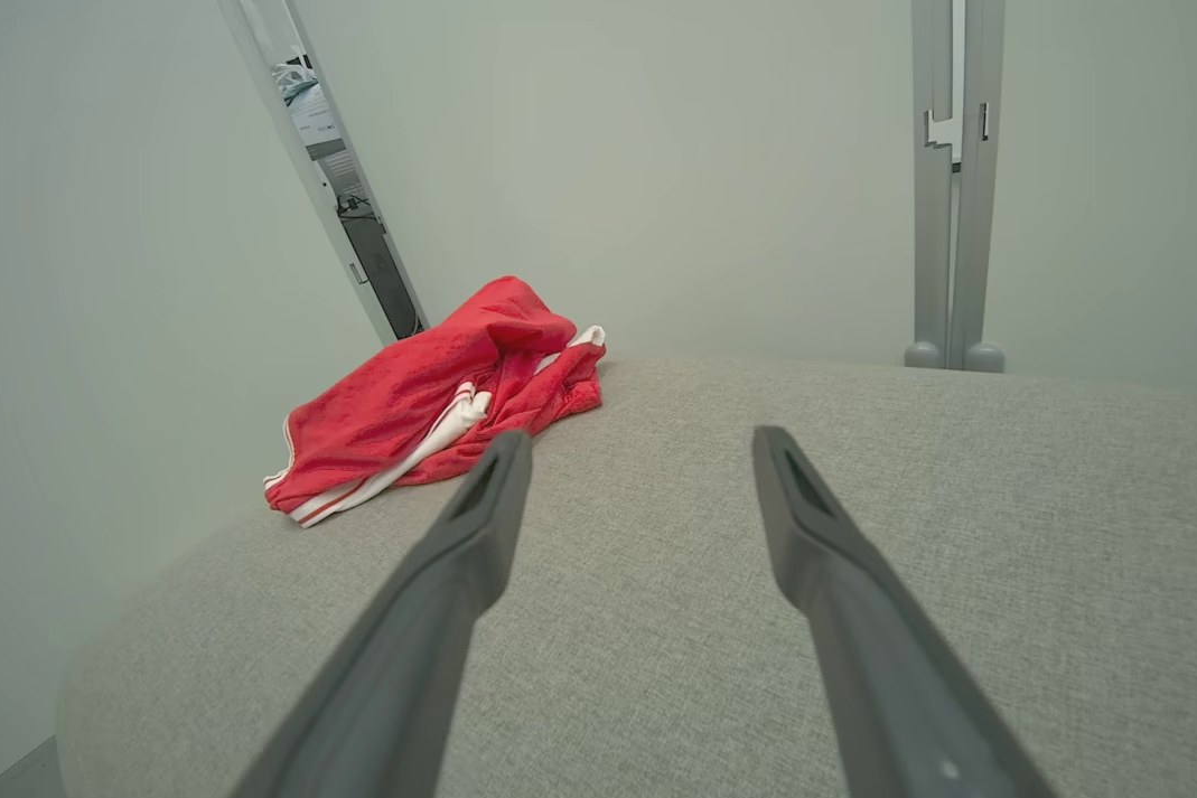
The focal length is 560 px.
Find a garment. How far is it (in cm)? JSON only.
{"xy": [489, 373], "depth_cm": 43.1}
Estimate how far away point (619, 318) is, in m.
0.92
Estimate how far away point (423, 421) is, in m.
0.40
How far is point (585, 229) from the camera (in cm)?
86.2
